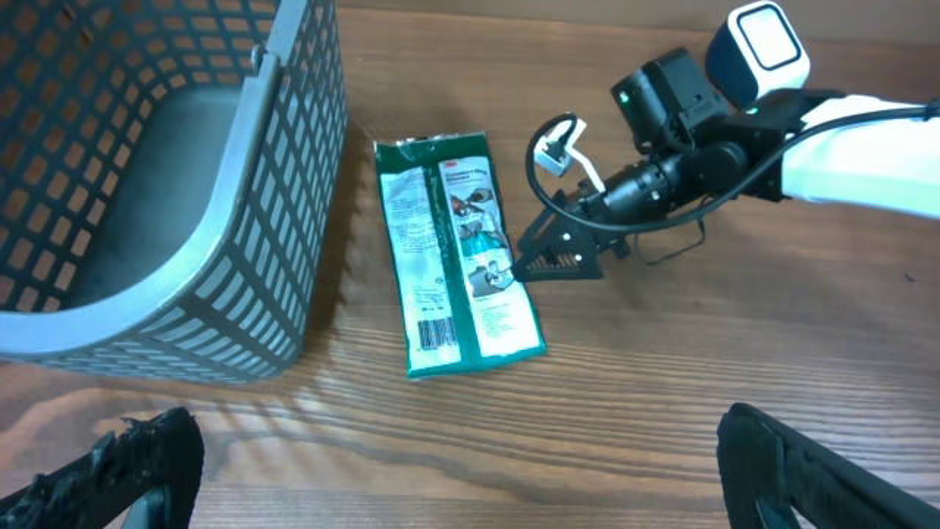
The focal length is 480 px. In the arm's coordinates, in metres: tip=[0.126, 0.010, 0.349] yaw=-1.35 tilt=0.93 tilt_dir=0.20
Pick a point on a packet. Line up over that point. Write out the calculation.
Packet: at (467, 310)
Where the gripper would land: (458, 491)
Gap right in the image ≈ 0.007 m
Gap up in the image ≈ 0.167 m
Image right, in the arm's axes = (cos(yaw), sin(yaw)) = (cos(-1.35), sin(-1.35)) = (0.219, -0.976)
Image up, in the arm's axes = (-sin(yaw), cos(yaw)) = (0.976, 0.219)
Move = gap right × image right + gap up × image up = 0.007 × (0.219, -0.976) + 0.167 × (0.976, 0.219) = (0.165, 0.030) m
Target = tip + move = (0.126, 0.010) + (0.165, 0.030) = (0.291, 0.040) m
Distance to move = √(0.165² + 0.030²) = 0.168 m
Lined up already (within 0.02 m)? 0.168 ≥ 0.02, so no
